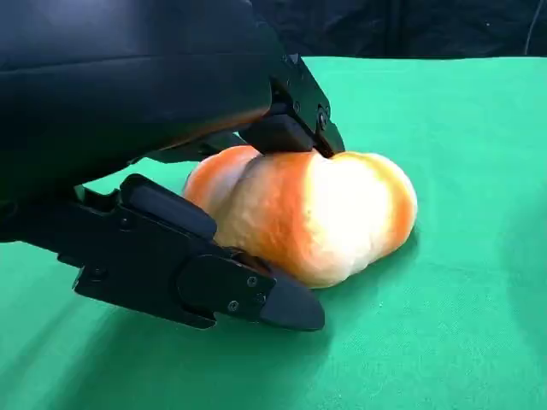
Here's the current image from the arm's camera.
- Which is the more distant of the bread at (325, 214) and the point at (195, 88)?
A) the point at (195, 88)
B) the bread at (325, 214)
- B
- How distant is the point at (8, 310) from the point at (338, 44)?
A) 8 inches
B) 16 inches
C) 4 inches
D) 31 inches
- D
- Please report the distance between the lens and the point at (336, 286). [inches] No need to be exact.
- 6 inches
- What distance separates the point at (143, 232) from the point at (394, 213)?
A) 4 inches
B) 3 inches
- A
- The point at (143, 232) further away than the point at (8, 310)?
A) No
B) Yes
- A
